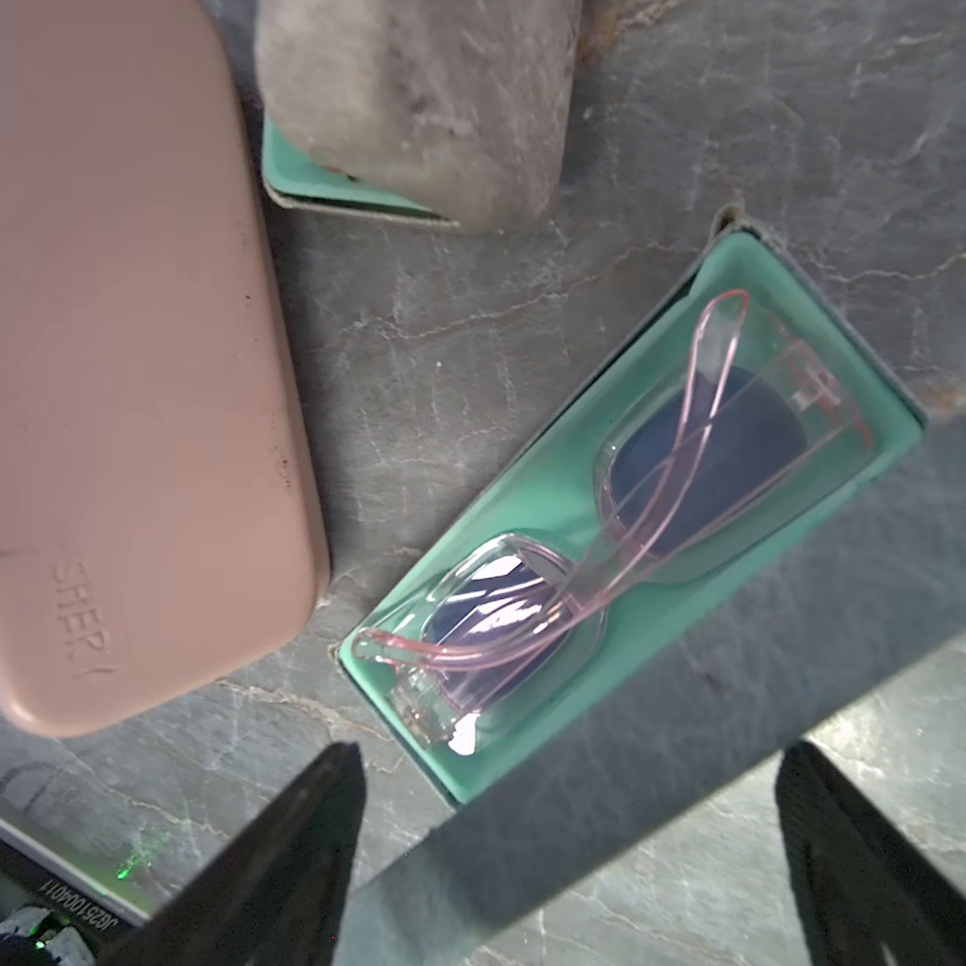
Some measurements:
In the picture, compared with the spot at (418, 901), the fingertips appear higher.
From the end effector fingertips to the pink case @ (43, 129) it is 14.3 centimeters.
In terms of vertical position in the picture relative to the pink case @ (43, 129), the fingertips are further down.
